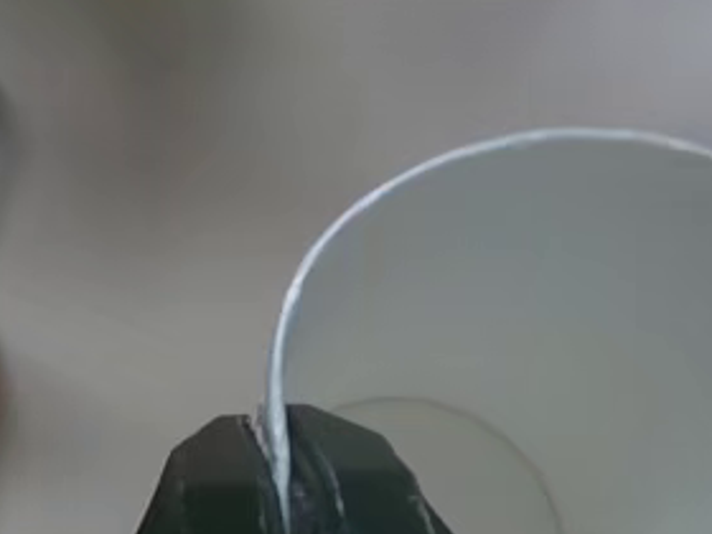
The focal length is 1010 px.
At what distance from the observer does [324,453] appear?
0.08 meters

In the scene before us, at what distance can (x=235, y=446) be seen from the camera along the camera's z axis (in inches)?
3.41

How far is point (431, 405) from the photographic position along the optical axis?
6.44 inches

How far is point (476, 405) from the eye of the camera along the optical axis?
16.4 cm
